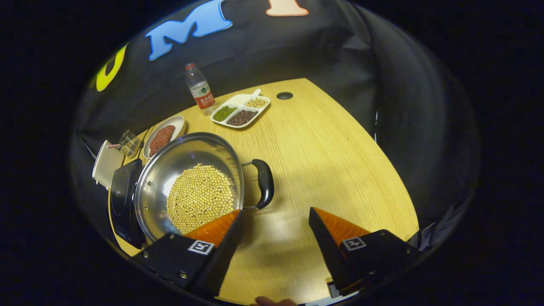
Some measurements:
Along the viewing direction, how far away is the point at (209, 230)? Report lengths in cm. Roughly 9 cm from the viewpoint.
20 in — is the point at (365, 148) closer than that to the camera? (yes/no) Yes
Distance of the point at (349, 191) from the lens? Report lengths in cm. 20 cm.
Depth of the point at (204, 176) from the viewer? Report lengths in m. The point at (204, 176) sits about 0.26 m away.
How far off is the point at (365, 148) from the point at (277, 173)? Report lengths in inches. 8 in
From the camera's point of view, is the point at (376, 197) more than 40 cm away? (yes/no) No
